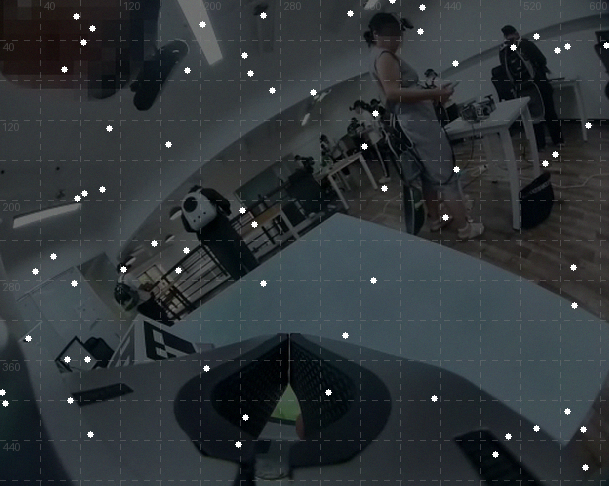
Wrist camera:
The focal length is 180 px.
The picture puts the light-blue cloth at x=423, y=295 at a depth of 22 centimetres.
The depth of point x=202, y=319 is 58 centimetres.
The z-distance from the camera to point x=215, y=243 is 186 centimetres.
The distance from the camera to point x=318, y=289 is 38 centimetres.
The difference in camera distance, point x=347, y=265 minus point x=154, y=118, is -162 centimetres.
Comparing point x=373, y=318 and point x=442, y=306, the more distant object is point x=373, y=318.
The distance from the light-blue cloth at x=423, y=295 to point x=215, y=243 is 202 centimetres.
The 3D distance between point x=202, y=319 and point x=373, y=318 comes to 62 centimetres.
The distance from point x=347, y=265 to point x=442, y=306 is 22 centimetres.
